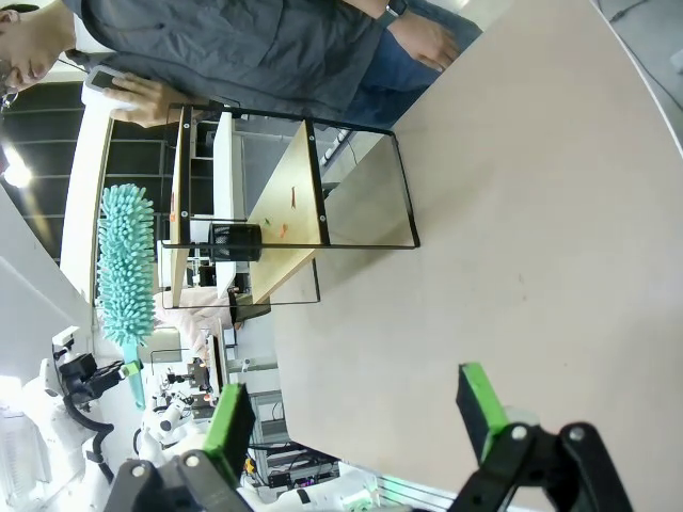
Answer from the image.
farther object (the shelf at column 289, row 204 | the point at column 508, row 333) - the shelf at column 289, row 204
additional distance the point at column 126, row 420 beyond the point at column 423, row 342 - 4233 millimeters
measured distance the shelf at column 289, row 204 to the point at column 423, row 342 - 298 millimeters
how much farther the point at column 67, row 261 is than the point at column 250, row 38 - 3804 millimeters
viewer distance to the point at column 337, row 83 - 701 millimeters
